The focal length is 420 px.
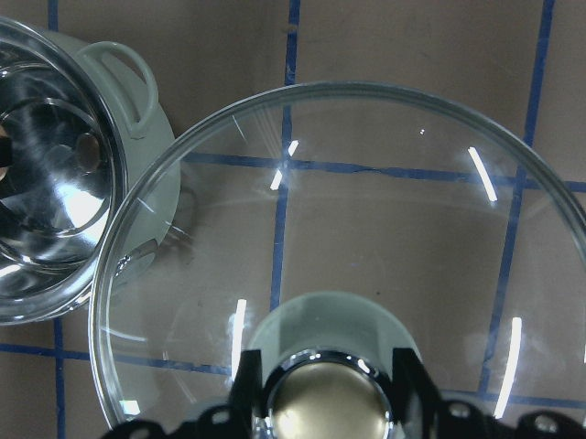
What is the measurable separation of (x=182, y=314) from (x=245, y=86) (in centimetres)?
23.7

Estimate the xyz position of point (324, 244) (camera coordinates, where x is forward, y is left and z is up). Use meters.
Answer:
(0.443, -0.027, -0.029)

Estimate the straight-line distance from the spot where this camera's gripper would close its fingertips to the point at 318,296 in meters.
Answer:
0.029

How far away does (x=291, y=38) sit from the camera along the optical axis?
0.410 metres

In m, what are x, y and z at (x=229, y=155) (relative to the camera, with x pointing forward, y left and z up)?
(0.397, 0.065, 0.058)

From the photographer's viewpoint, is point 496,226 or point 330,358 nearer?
point 330,358

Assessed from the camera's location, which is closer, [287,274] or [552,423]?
[552,423]

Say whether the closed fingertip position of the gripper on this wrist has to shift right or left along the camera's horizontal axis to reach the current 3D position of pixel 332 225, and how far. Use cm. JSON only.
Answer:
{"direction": "right", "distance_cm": 2.5}

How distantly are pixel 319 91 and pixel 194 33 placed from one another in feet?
0.903

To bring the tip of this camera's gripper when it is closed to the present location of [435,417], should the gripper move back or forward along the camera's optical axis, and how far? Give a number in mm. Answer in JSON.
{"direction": "back", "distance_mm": 50}

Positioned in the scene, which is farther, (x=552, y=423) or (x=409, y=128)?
(x=409, y=128)

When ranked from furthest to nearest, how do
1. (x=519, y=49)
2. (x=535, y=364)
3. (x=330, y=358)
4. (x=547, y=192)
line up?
(x=535, y=364) > (x=519, y=49) > (x=547, y=192) > (x=330, y=358)

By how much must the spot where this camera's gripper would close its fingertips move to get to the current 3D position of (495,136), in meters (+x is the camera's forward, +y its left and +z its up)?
(0.025, -0.076, 0.095)

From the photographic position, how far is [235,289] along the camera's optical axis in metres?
0.451

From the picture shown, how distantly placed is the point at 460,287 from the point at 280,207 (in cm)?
20.5

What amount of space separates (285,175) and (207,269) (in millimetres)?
125

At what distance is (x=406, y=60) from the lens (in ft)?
1.333

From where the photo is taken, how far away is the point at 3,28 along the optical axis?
301 millimetres

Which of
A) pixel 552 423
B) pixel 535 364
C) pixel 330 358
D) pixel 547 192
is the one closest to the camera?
pixel 552 423

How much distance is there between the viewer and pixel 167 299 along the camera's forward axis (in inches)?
16.72

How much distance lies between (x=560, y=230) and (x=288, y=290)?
28.3cm

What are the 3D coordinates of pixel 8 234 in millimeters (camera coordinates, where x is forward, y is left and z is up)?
(410, 282, -17)

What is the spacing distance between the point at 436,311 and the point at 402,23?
0.292m

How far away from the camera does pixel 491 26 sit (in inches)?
15.59

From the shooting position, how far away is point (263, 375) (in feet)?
0.496

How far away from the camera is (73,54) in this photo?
0.994ft

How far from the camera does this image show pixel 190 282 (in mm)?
430
